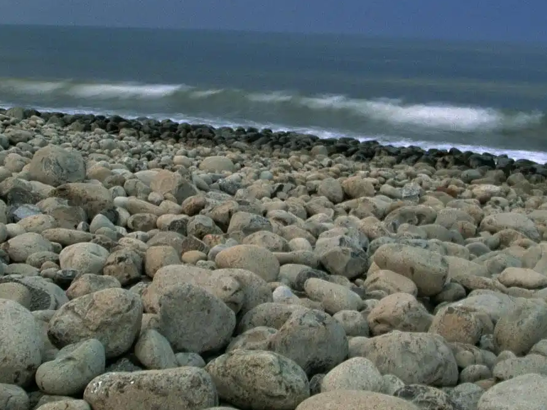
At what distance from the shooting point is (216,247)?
3958mm

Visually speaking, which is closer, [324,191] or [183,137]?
[324,191]

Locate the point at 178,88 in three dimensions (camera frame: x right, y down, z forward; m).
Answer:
(-2.54, -3.13, 21.16)

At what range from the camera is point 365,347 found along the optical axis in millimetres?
2822

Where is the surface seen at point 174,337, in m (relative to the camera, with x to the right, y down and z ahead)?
(-0.34, 0.45, 2.75)

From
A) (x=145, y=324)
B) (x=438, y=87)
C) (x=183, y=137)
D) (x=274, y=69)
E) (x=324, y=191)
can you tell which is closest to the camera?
(x=145, y=324)

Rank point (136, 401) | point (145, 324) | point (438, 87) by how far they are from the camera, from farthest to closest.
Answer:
point (438, 87) > point (145, 324) > point (136, 401)

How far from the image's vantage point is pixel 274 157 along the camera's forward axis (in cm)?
1008

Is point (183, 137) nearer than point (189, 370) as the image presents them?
No

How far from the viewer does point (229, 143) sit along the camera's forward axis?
11817mm

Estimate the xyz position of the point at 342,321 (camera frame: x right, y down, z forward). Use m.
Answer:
(0.26, 0.44, 3.10)

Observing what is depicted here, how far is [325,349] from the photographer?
8.88ft

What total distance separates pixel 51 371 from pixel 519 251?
3413 millimetres

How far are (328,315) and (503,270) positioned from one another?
6.00 feet

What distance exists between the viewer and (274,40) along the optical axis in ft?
248

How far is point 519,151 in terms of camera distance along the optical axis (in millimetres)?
13647

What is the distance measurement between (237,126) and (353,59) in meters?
28.9

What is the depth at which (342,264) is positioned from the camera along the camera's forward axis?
13.2 feet

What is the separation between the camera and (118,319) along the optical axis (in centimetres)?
254

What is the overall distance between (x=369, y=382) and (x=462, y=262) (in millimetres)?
2047

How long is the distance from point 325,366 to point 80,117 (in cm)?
1167

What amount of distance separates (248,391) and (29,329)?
69 centimetres

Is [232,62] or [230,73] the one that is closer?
[230,73]
